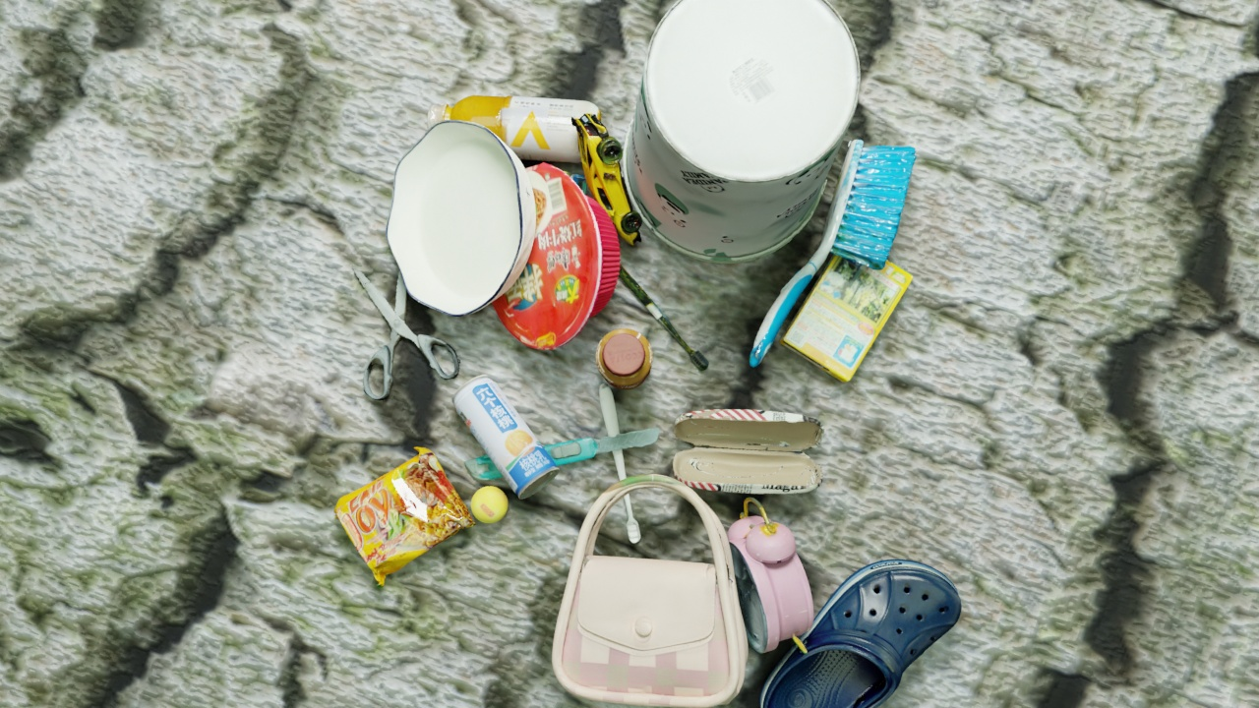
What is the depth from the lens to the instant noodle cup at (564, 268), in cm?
95.7
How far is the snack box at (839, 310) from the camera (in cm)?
100.2
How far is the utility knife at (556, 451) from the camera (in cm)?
99.8
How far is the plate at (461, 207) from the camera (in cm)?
96.1
